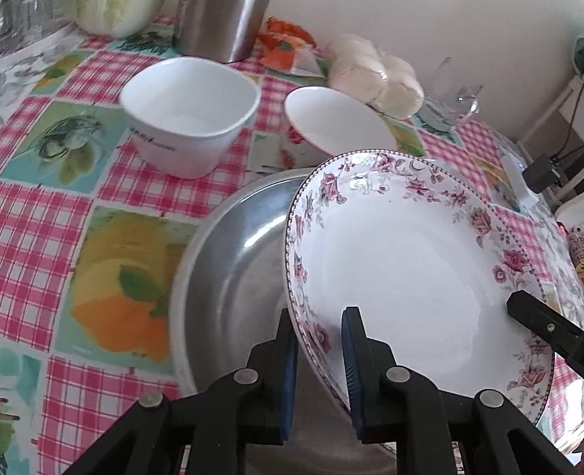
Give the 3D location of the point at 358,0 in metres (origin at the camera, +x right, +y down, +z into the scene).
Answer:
(0.111, -0.431, 0.432)

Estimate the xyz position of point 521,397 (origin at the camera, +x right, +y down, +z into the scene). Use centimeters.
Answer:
(12.4, 8.9, 11.8)

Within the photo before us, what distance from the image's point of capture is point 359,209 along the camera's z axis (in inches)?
6.68

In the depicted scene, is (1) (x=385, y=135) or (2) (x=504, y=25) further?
(2) (x=504, y=25)

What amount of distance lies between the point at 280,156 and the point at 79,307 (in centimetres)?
22.6

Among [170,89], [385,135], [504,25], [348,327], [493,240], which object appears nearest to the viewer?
[348,327]

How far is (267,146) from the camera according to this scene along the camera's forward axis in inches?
11.90

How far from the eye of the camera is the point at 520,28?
0.415 meters

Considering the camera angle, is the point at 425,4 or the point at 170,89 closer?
the point at 170,89

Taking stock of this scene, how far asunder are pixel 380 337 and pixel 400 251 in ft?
0.181

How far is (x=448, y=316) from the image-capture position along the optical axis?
6.03 inches

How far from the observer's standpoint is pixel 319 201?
0.148m

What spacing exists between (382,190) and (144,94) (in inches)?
8.39

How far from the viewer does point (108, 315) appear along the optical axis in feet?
0.569

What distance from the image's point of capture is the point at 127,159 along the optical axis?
0.790ft

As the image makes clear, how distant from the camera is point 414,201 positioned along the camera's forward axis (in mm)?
187

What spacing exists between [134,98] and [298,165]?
0.501ft

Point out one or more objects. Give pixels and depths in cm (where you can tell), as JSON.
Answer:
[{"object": "steel pan", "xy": [237, 274], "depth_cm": 19.1}, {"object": "red-rimmed white bowl", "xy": [335, 128], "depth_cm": 30.2}, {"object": "square-ish white bowl", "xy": [189, 115], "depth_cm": 28.3}, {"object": "checked tablecloth", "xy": [25, 224]}, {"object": "orange packet", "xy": [285, 40], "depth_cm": 37.0}, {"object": "floral plate", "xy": [398, 264], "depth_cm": 16.2}]
